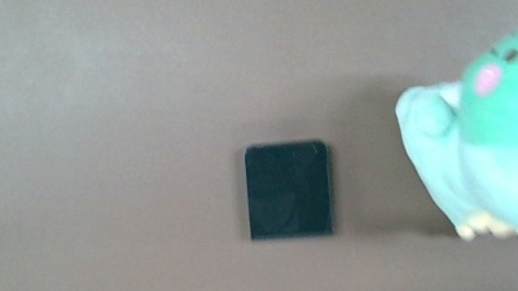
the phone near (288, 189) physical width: 7.2 cm
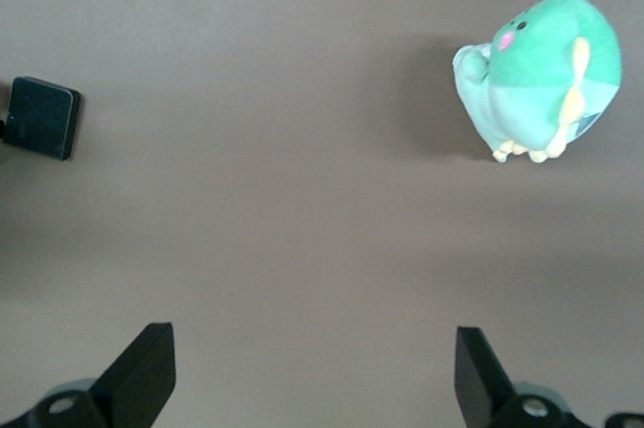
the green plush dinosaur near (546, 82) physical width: 11.0 cm
